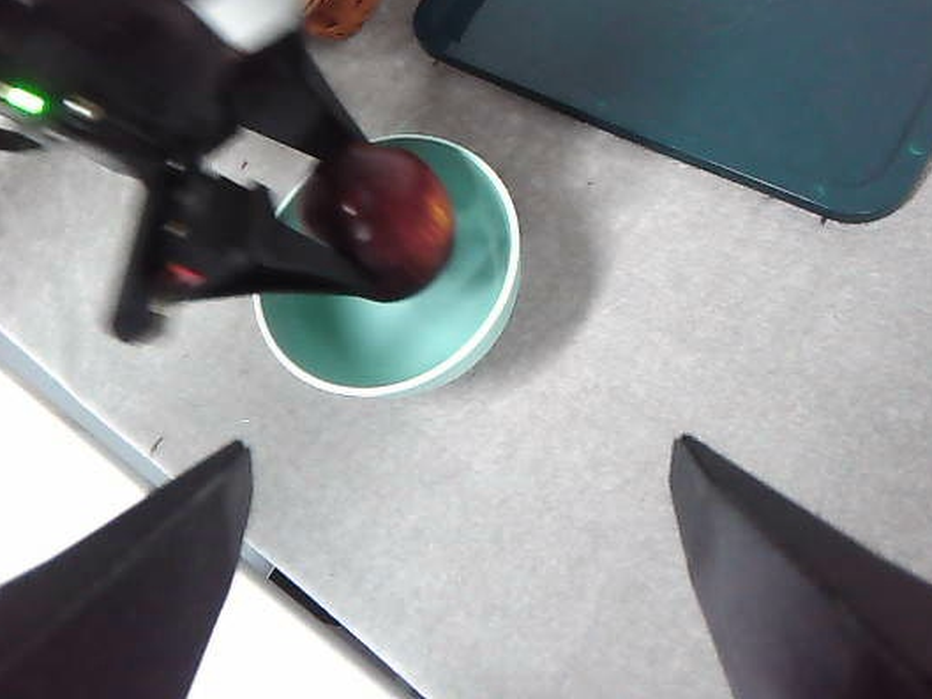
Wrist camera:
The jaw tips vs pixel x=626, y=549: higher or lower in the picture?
higher
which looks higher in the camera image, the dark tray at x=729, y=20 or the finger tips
the dark tray at x=729, y=20
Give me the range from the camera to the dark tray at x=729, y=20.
39.1cm
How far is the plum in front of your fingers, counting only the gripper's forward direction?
16.9cm
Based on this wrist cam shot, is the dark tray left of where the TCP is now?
no
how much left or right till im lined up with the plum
2.9cm left
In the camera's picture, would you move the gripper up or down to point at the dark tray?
up
